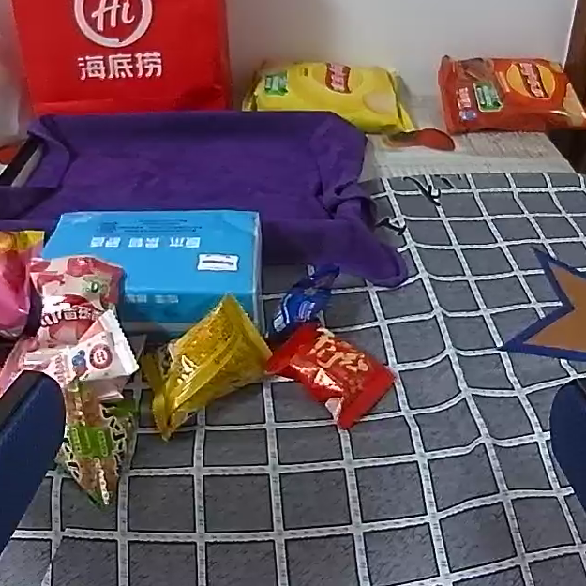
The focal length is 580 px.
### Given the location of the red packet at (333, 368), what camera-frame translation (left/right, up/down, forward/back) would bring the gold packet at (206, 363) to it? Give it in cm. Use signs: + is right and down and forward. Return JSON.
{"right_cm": 7.5, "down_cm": 0.9, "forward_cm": 2.4}

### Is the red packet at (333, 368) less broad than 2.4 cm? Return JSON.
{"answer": false}

